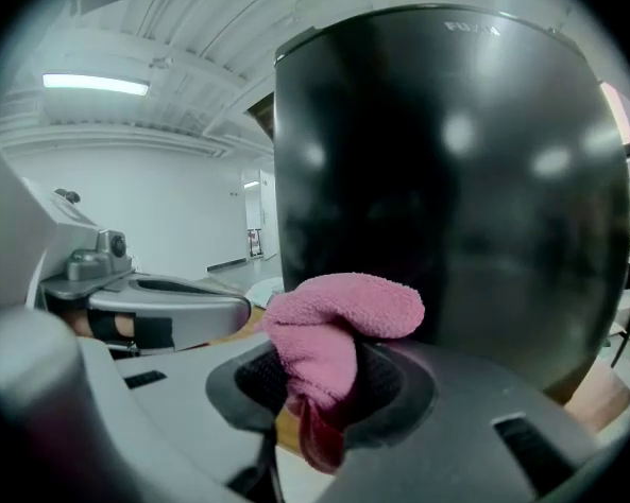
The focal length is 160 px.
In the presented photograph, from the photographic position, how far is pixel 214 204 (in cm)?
279.1

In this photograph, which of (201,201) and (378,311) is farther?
(201,201)

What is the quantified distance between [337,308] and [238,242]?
3.747 metres

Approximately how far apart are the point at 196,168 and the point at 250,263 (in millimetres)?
2234

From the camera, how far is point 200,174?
244.3 cm

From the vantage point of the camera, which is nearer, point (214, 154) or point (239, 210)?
point (214, 154)

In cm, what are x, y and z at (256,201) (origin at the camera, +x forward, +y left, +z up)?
(349.9, 134.6, 115.6)

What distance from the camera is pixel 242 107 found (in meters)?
1.575

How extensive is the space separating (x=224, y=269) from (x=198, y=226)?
1012 millimetres

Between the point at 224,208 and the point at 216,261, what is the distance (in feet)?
3.577

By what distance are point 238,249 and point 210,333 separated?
3.697 m

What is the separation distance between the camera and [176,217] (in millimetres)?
2197

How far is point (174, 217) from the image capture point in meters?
2.164

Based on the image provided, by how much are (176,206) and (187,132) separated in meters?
1.309

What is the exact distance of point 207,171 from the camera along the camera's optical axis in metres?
2.554

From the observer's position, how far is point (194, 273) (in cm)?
257.5

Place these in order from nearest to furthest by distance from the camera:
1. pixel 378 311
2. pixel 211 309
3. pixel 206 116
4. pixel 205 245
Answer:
pixel 378 311, pixel 211 309, pixel 206 116, pixel 205 245

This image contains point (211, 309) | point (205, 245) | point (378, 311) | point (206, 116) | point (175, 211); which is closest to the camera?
point (378, 311)

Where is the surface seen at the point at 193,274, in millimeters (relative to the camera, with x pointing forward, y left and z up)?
(2555, 2220, -423)

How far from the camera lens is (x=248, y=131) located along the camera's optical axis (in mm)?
2248

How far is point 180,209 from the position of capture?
223.0 cm

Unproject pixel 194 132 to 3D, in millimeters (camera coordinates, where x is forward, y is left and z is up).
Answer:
(1978, 2052, 2016)
